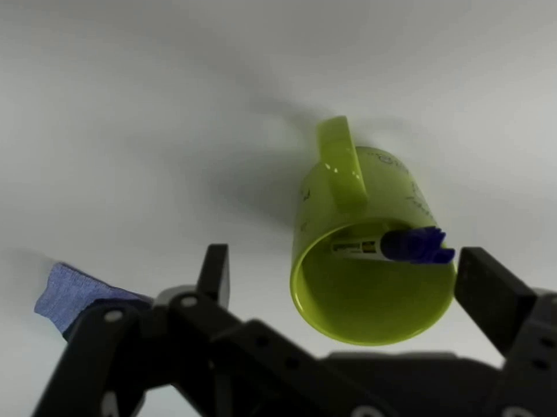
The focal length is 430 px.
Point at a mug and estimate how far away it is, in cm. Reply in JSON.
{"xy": [370, 302], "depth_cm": 27.1}
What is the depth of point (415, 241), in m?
0.190
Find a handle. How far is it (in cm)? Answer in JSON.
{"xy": [339, 161], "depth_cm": 21.1}
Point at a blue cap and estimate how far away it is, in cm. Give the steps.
Position in the image: (411, 245)
Edge pixels: (417, 228), (417, 263)
Size in the image = 263 - 228 = 35 px
True size: about 1.6 cm
Depth = focal length * true size / size in the image = 430 * 1.6 / 35 = 19.7 cm
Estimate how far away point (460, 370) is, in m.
0.092
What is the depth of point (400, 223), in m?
0.210
